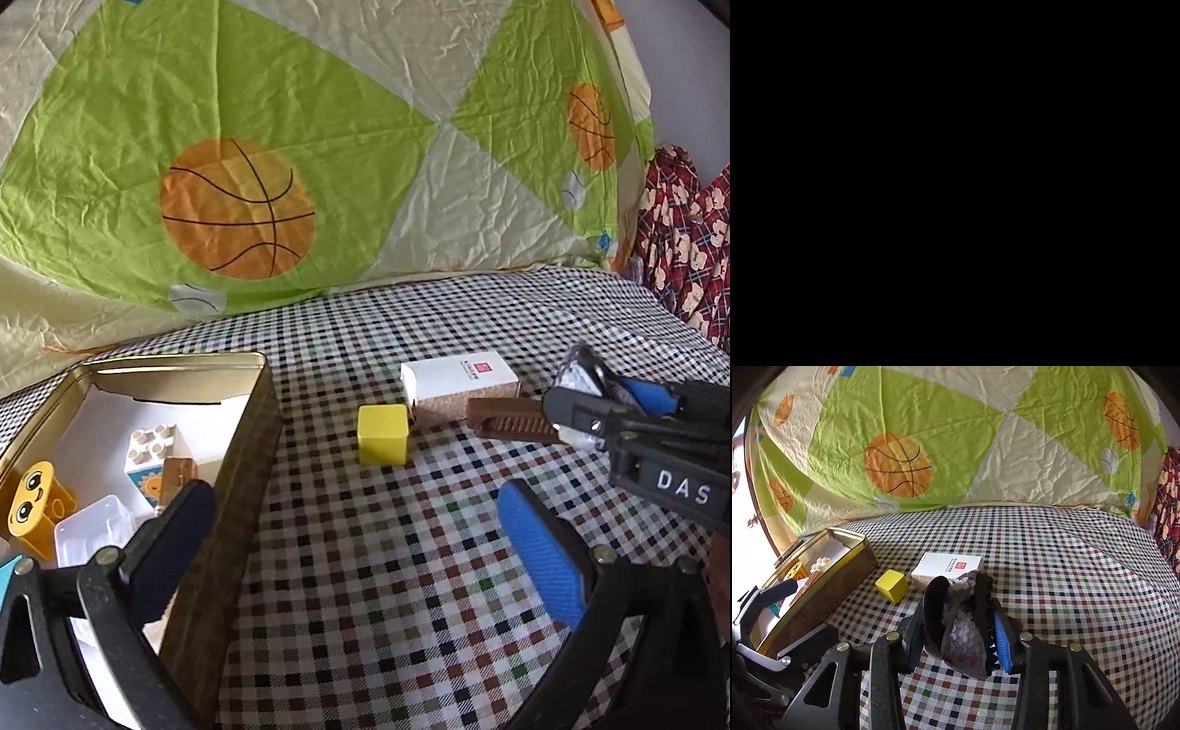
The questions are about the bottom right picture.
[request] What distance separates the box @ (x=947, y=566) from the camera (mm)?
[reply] Around 196 mm
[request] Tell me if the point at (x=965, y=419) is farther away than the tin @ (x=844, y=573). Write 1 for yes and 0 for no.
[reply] 1
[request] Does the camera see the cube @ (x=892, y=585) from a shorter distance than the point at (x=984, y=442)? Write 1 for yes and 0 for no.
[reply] 1
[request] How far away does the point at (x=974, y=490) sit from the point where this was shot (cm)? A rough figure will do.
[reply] Around 34 cm
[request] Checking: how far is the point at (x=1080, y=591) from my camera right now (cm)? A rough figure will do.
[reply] Around 17 cm
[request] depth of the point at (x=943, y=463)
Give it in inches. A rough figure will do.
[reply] Around 12 in
